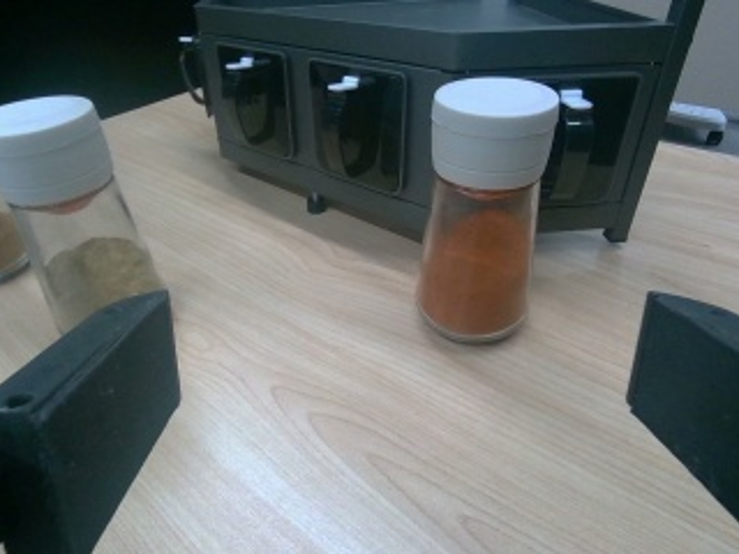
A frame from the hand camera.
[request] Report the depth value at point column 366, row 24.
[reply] ~320 millimeters.
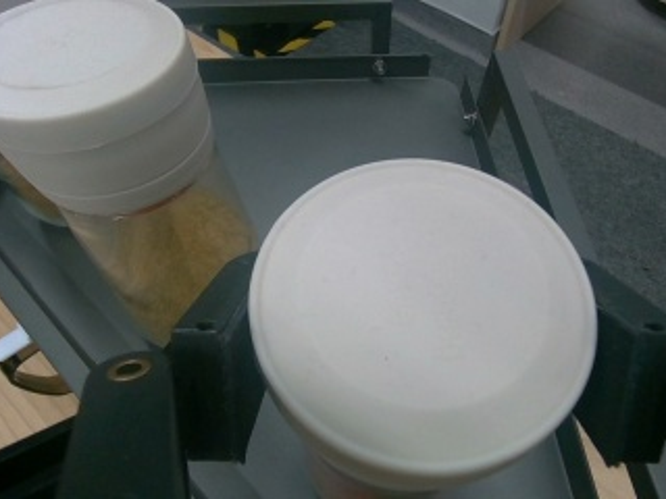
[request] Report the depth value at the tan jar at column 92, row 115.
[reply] ~110 millimeters.
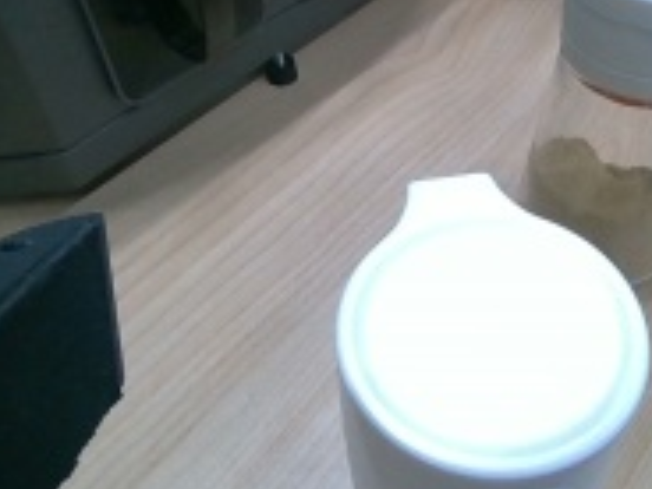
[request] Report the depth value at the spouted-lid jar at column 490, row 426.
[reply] ~151 millimeters.
